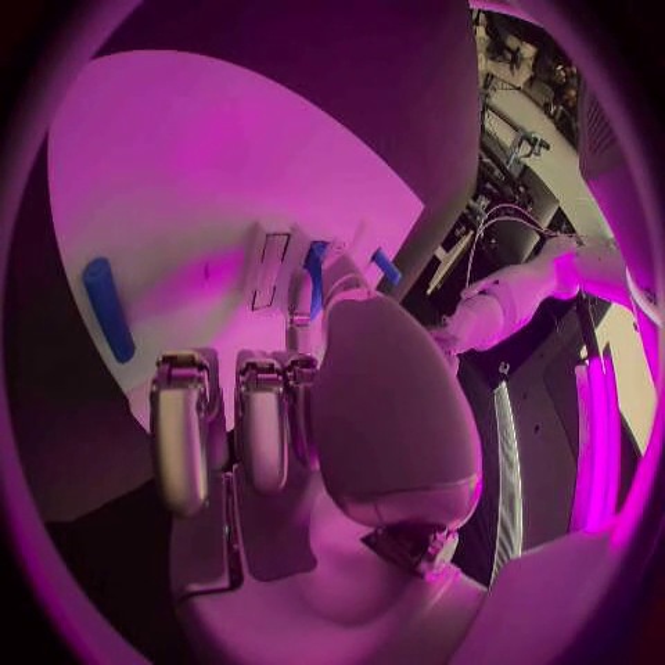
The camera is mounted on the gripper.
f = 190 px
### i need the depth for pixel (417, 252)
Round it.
~0.41 m

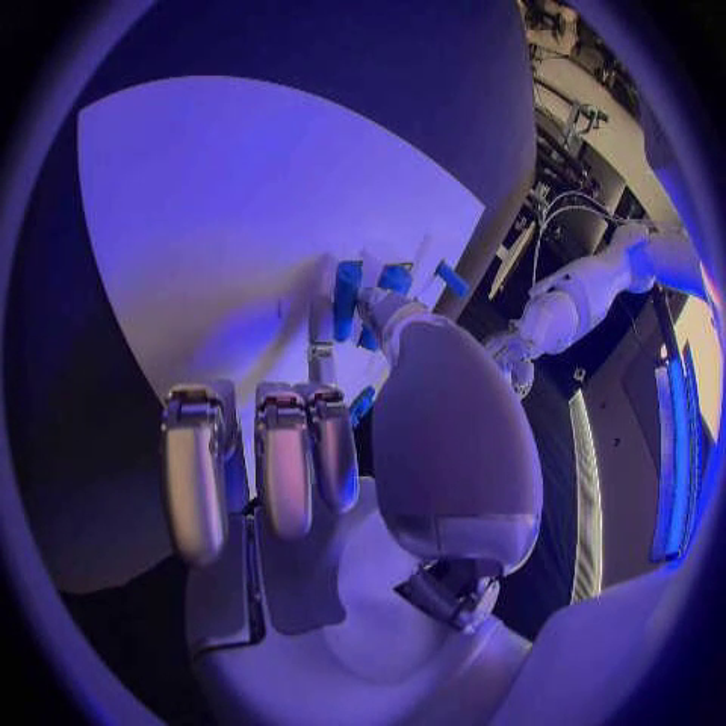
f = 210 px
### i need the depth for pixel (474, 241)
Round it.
~0.30 m

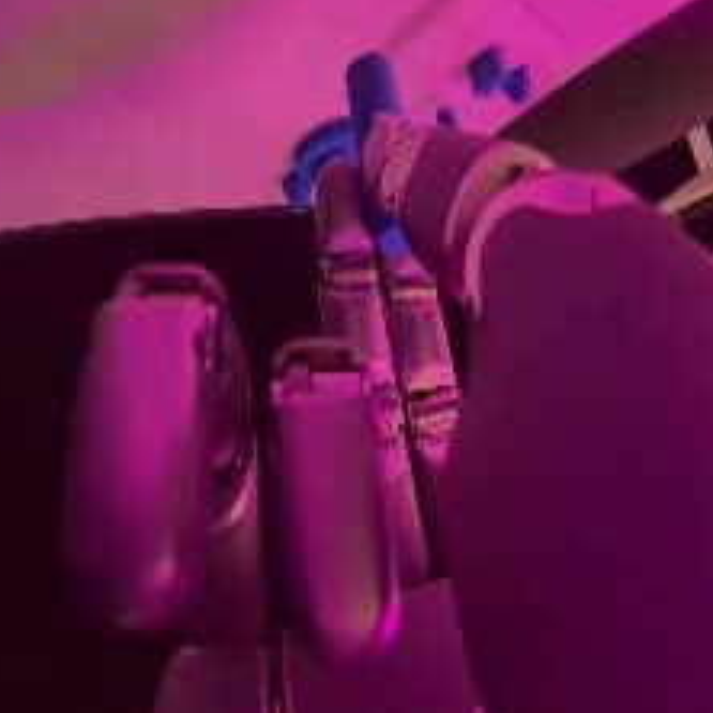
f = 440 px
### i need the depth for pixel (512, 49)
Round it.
~0.22 m

